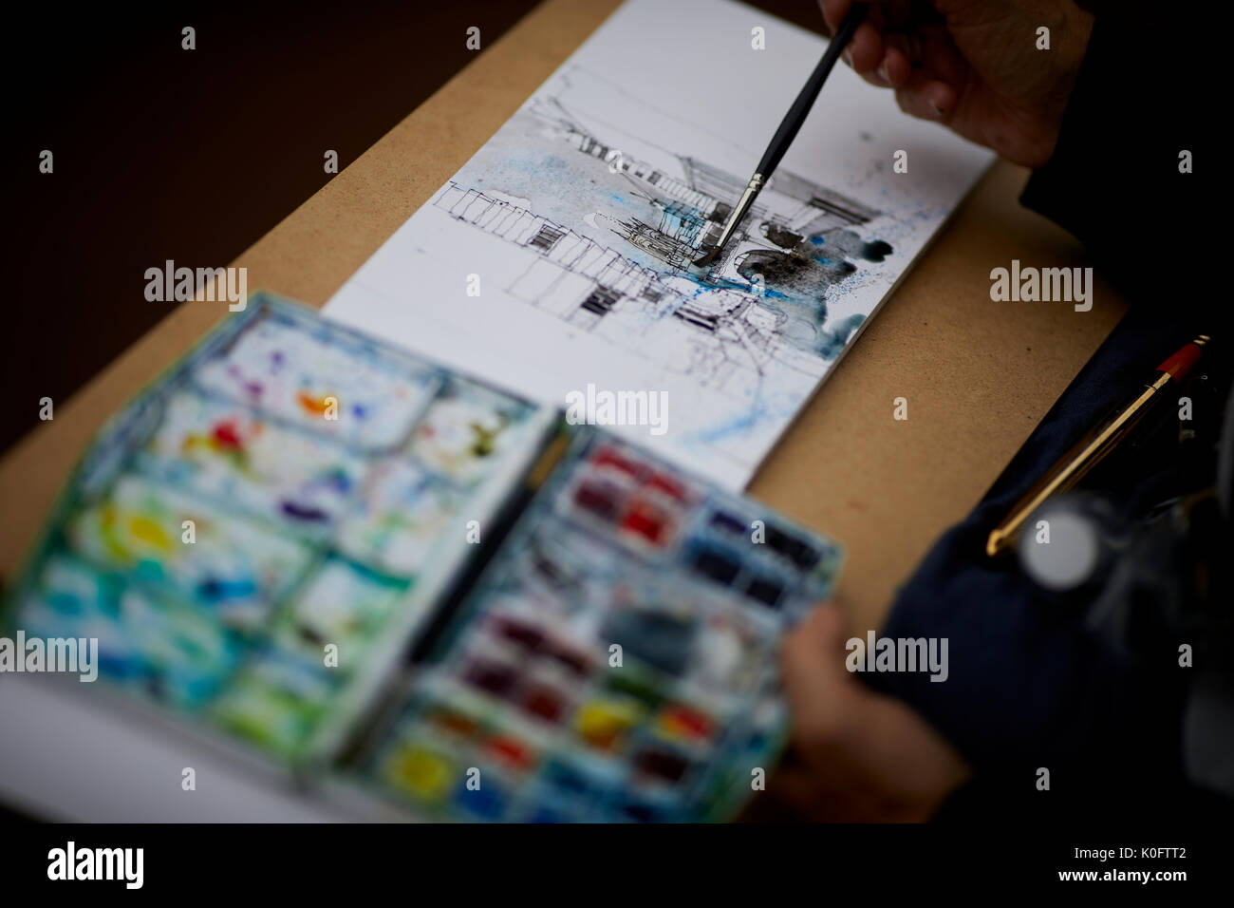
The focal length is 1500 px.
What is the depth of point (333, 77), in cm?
61.1
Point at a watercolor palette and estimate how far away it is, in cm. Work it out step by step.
Pixel: (611, 656)
Opposite edges: (415, 804), (785, 522)
Size in the image = sqrt((785 - 415)**2 + (804 - 522)**2) = 465 px
Real size ~ 12.2 cm
Depth = focal length * real size / size in the image = 1500 * 12.2 / 465 = 39.4 cm
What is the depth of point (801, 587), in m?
0.411
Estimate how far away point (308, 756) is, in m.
0.373
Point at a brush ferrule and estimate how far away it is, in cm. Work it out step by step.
Pixel: (740, 209)
Opposite edges: (716, 251), (761, 175)
Size in the image = sqrt((761 - 716)**2 + (251 - 175)**2) = 88 px
Real size ~ 3.0 cm
Depth = focal length * real size / size in the image = 1500 * 3.0 / 88 = 51.1 cm
